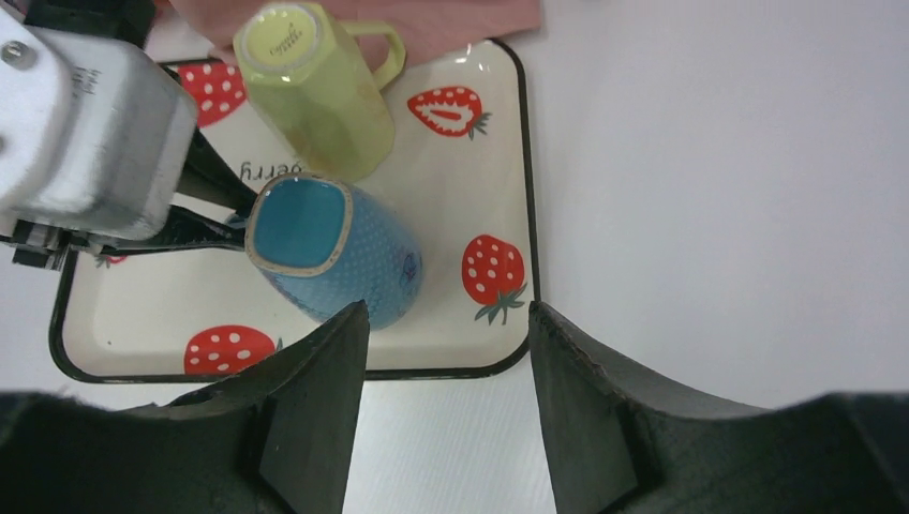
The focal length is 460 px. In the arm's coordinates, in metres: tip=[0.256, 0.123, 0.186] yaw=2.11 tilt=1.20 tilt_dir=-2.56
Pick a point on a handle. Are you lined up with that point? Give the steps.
Handle: at (358, 29)
Going straight down, the gripper lands at: (476, 361)
Gap right in the image: about -0.069 m
Gap up in the image: about 0.206 m
Image right, in the arm's axes = (cos(yaw), sin(yaw)) = (cos(2.11), sin(2.11)) = (-0.513, 0.858)
Image up, in the arm's axes = (-sin(yaw), cos(yaw)) = (-0.858, -0.513)
Move = gap right * image right + gap up * image up = -0.069 * (-0.513, 0.858) + 0.206 * (-0.858, -0.513) = (-0.141, -0.165) m
Target = tip + move = (0.256, 0.123) + (-0.141, -0.165) = (0.115, -0.042) m
Length of the move = sqrt((-0.141)^2 + (-0.165)^2) = 0.217 m
Lined up (within 0.02 m)? 0.217 >= 0.02, so no
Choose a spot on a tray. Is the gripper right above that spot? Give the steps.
Tray: at (162, 311)
Going straight down, the gripper lands at: (476, 361)
Gap right in the image: about -0.234 m
Gap up in the image: about 0.037 m
Image right, in the arm's axes = (cos(yaw), sin(yaw)) = (cos(2.11), sin(2.11)) = (-0.513, 0.858)
Image up, in the arm's axes = (-sin(yaw), cos(yaw)) = (-0.858, -0.513)
Move = gap right * image right + gap up * image up = -0.234 * (-0.513, 0.858) + 0.037 * (-0.858, -0.513) = (0.088, -0.220) m
Target = tip + move = (0.256, 0.123) + (0.088, -0.220) = (0.344, -0.097) m
Length of the move = sqrt(0.088^2 + (-0.220)^2) = 0.237 m
Lined up (within 0.02 m)? 0.237 >= 0.02, so no
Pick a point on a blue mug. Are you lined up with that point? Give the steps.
Blue mug: at (332, 251)
Going straight down, the gripper lands at: (476, 361)
Gap right in the image: about -0.057 m
Gap up in the image: about 0.037 m
Image right, in the arm's axes = (cos(yaw), sin(yaw)) = (cos(2.11), sin(2.11)) = (-0.513, 0.858)
Image up, in the arm's axes = (-sin(yaw), cos(yaw)) = (-0.858, -0.513)
Move = gap right * image right + gap up * image up = -0.057 * (-0.513, 0.858) + 0.037 * (-0.858, -0.513) = (-0.003, -0.068) m
Target = tip + move = (0.256, 0.123) + (-0.003, -0.068) = (0.253, 0.055) m
Length of the move = sqrt((-0.003)^2 + (-0.068)^2) = 0.068 m
Lined up (within 0.02 m)? 0.068 >= 0.02, so no
